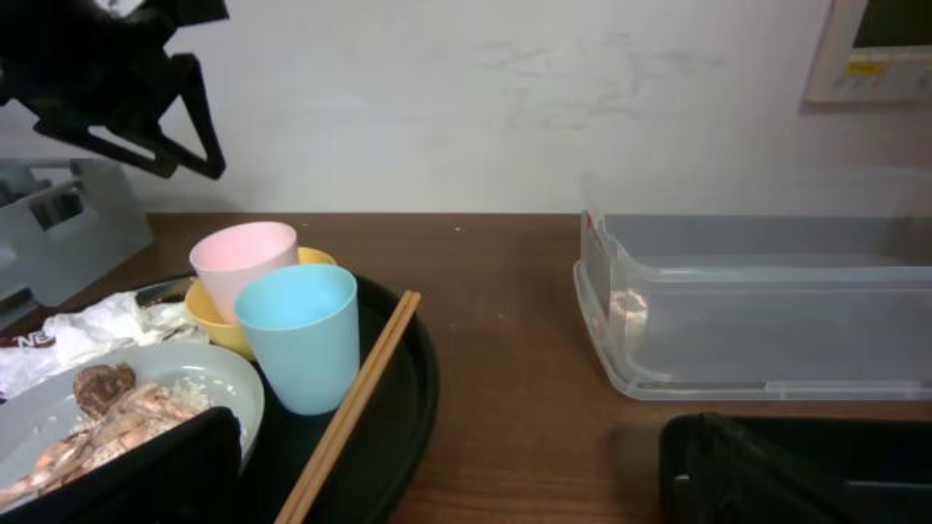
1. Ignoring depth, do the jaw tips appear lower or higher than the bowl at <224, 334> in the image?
The jaw tips are lower in the image.
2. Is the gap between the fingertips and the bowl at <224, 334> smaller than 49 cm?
Yep
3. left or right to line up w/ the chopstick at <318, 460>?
Left, I think.
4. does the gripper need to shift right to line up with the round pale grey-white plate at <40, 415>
Nope
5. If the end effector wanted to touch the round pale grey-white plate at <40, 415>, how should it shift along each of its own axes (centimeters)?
It's 29.0 cm to the left, 15.9 cm down and 17.4 cm forward in the gripper's frame.
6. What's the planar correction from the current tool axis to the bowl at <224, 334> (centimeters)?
The in-plane displacement from the gripper axis to the bowl at <224, 334> amounts to 17.8 cm to the left and 12.5 cm down.
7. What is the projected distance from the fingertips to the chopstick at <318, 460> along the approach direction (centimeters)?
Looks like 12.9 cm.
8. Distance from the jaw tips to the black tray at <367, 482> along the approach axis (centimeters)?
12.5 cm.
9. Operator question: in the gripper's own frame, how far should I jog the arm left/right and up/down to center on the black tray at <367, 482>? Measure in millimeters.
The alignment correction needed for the black tray at <367, 482> in the gripper frame is 56 mm to the left and 162 mm down.
